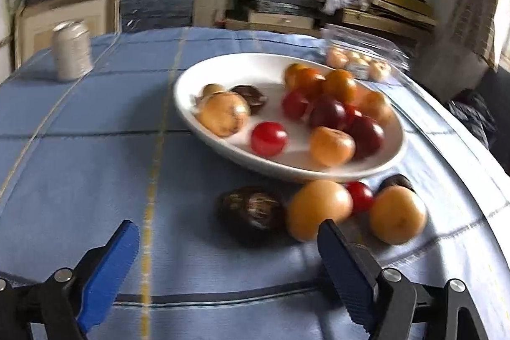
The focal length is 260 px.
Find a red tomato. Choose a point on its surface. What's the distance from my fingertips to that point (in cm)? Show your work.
Where the fingertips would meet: at (228, 220), depth ≈ 13.1 cm
Red tomato: at (268, 137), depth ≈ 20.7 cm
Ahead = object depth - fingertip depth = 20.7 - 13.1 = 7.6 cm
Right of the fingertips ≈ 3.2 cm
Down from the fingertips ≈ -4.8 cm
Total distance = √(ahead² + right² + down²) = √(7.6² + 3.2² + (-4.8)²) = 9.5 cm
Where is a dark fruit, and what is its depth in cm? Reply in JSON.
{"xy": [328, 113], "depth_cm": 23.8}
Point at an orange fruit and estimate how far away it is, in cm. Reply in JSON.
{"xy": [340, 83], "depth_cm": 28.3}
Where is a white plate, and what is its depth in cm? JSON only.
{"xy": [261, 71], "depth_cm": 35.4}
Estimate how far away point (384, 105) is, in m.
0.260
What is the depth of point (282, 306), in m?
0.135
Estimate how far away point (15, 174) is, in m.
0.190
